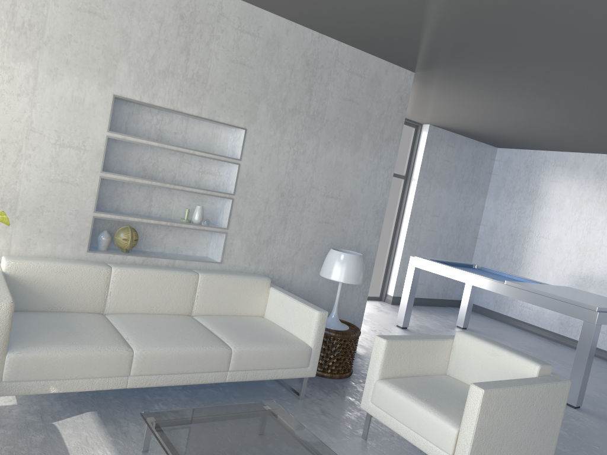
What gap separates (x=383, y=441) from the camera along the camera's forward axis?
302 centimetres

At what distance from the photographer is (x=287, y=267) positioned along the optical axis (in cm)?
415

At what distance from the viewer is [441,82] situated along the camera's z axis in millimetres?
4678

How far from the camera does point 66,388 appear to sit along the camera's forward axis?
99.4 inches

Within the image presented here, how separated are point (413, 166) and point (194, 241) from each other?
4.14m

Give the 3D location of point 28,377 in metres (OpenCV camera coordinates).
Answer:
(-1.26, 0.69, 2.41)

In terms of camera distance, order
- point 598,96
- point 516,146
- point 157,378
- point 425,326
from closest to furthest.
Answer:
point 157,378
point 598,96
point 425,326
point 516,146

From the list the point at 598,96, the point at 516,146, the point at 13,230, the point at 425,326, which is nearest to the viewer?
the point at 13,230

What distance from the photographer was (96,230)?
3489 millimetres

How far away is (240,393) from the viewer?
3.30 m

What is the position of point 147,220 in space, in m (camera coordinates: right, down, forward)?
(-1.02, -0.04, 3.45)

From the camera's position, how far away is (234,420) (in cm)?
250

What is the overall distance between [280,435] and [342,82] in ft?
8.96

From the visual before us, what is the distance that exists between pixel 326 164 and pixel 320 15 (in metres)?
1.13

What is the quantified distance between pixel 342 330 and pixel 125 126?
6.94ft

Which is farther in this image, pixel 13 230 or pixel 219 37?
pixel 219 37

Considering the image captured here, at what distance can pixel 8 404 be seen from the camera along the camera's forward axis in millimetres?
2613

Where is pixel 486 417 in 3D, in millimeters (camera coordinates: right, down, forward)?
(858, 889, 2459)

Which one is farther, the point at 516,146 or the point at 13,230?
the point at 516,146

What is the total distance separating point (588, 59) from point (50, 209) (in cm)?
347

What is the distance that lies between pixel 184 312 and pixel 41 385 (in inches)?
43.5

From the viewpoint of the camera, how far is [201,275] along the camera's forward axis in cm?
349
